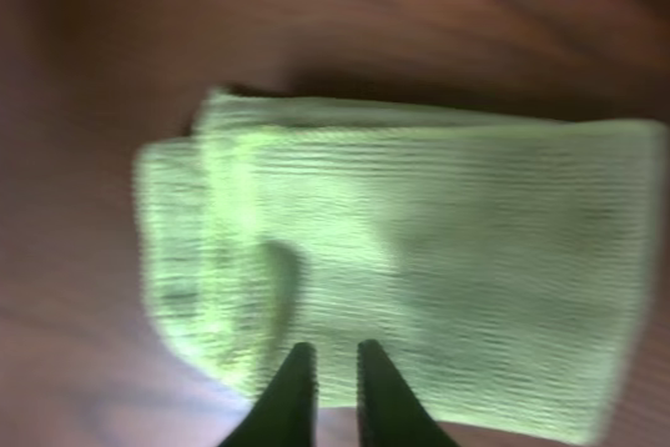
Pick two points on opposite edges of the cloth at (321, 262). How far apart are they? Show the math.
True span ≈ 20.4 cm
Opposite edges: (144, 250), (650, 285)
Apparent span = √((650 - 144)² + (285 - 250)²) = 507 px
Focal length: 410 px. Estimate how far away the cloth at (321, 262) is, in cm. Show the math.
Depth = focal length × true span / apparent span = 410 × 20.4 / 507 = 16.5 cm
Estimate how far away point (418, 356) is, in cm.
16.3
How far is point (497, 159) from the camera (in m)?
0.144
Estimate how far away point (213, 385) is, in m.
0.190
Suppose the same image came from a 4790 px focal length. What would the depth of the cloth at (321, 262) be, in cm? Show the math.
Depth = focal length × true span / apparent span = 4790 × 20.4 / 507 = 192.7 cm
